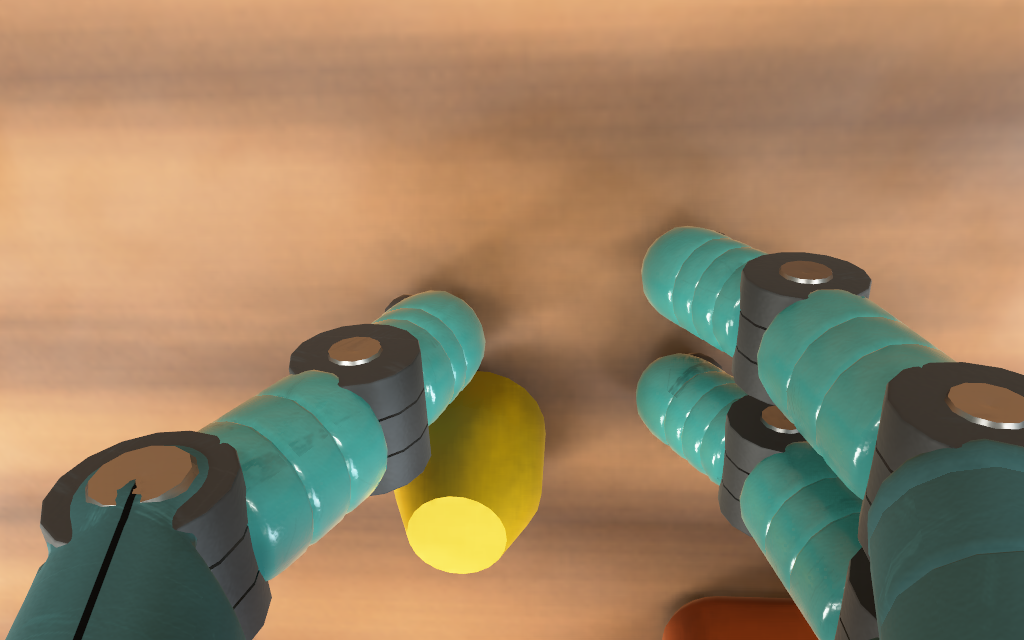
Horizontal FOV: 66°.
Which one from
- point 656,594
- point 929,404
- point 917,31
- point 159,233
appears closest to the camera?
point 929,404

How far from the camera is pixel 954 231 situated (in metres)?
0.13

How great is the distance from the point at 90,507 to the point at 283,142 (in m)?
0.07

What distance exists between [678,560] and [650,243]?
0.232ft

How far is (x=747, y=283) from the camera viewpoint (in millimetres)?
102

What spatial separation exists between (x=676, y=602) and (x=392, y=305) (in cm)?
9.1

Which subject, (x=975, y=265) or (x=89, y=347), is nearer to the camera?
(x=975, y=265)

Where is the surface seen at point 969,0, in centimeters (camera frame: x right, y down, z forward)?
(6.5, -4.6, 11.2)

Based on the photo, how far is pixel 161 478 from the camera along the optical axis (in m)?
0.08

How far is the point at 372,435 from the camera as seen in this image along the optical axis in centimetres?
10.1

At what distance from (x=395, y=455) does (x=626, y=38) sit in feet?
0.23

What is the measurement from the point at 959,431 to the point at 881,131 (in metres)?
0.07

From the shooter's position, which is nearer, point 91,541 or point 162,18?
point 91,541

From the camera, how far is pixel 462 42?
0.394 ft

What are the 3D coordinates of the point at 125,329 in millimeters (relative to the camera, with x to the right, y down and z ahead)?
(-73, 2, 148)

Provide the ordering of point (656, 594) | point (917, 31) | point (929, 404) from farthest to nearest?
point (656, 594), point (917, 31), point (929, 404)

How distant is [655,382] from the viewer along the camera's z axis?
13.0 cm

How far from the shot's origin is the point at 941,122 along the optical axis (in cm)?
12.0

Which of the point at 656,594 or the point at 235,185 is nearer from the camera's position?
the point at 235,185

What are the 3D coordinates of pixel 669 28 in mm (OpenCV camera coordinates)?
(23, -43, 117)

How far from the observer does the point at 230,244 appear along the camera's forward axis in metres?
0.14

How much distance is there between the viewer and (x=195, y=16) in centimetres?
12.1
